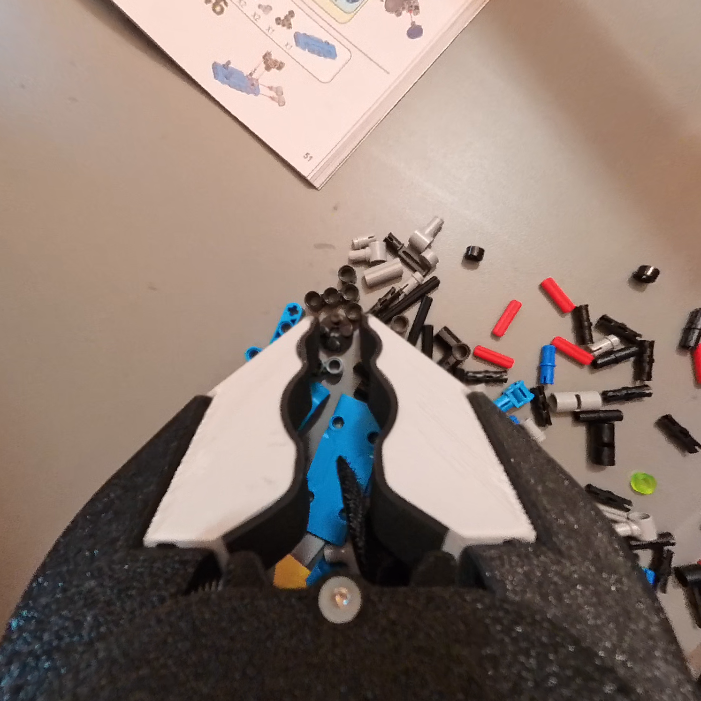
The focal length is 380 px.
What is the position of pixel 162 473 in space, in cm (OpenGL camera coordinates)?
(-3.7, -2.4, -7.3)

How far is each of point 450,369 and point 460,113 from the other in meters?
0.110

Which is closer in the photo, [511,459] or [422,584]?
[422,584]

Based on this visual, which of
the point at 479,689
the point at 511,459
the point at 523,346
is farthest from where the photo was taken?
the point at 523,346

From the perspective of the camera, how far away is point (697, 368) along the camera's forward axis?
0.486 feet

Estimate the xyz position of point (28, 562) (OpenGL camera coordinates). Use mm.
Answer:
(-150, -99, -172)

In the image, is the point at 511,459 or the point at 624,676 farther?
the point at 511,459

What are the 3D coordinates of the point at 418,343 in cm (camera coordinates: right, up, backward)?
(2.9, 0.3, -16.0)

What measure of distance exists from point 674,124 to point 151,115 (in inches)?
8.90

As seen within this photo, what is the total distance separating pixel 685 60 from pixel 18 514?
0.351 meters

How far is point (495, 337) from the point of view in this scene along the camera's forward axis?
0.159 metres

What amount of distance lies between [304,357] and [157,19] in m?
0.178

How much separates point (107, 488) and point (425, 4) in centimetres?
21.5

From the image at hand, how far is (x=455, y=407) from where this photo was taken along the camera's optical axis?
0.090 metres

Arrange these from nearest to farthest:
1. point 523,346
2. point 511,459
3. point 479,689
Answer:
point 479,689
point 511,459
point 523,346

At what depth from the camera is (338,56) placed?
6.69 inches

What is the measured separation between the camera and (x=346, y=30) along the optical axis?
6.69 inches

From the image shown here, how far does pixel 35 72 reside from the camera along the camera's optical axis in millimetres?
186

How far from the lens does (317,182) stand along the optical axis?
168 millimetres

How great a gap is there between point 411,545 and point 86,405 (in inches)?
6.70

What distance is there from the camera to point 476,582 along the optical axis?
6.0 cm

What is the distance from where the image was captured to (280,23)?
0.172 metres
